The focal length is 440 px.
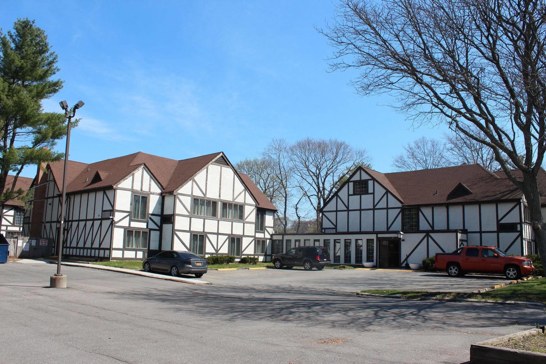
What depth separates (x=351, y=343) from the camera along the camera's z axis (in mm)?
8328

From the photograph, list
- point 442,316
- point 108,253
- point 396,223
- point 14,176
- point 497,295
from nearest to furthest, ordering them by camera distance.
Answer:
point 442,316 → point 497,295 → point 108,253 → point 396,223 → point 14,176

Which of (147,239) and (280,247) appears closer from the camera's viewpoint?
(147,239)

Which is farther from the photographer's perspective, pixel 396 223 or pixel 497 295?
pixel 396 223

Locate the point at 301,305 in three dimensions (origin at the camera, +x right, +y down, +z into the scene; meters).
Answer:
(0.87, 3.79, 13.58)

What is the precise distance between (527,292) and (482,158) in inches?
1429

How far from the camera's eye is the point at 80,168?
42219 millimetres

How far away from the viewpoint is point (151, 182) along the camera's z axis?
3509 cm

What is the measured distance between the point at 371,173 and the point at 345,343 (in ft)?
110

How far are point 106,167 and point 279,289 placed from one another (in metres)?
26.2

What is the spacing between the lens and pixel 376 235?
36562 mm

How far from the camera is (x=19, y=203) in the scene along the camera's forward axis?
48719mm

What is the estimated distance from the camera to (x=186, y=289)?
17.8 meters

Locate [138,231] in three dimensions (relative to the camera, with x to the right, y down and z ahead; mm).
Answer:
(-10335, 3813, 33938)

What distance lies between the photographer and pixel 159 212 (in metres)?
35.6

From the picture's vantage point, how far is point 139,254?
111 feet

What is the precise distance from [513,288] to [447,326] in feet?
32.8

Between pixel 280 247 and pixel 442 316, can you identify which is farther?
pixel 280 247

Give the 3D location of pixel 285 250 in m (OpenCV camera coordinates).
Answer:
(1.16, 6.59, 42.66)

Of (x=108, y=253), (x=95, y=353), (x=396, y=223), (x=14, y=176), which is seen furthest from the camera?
(x=14, y=176)

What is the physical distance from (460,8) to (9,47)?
31.4 metres

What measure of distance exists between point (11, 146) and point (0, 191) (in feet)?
12.1

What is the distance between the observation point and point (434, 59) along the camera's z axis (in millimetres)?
16156
